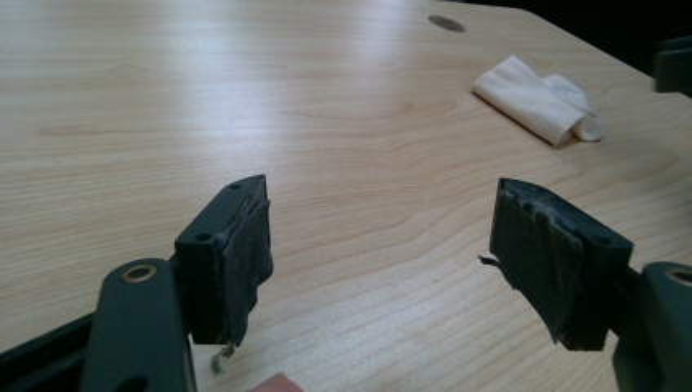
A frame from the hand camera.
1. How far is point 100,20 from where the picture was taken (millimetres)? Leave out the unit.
242
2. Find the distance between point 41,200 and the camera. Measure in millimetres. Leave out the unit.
135
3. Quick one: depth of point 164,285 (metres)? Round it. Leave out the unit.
0.06
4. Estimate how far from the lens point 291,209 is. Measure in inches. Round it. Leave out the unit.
6
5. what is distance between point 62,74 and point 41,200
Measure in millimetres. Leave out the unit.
96
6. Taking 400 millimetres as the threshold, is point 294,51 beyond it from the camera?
No
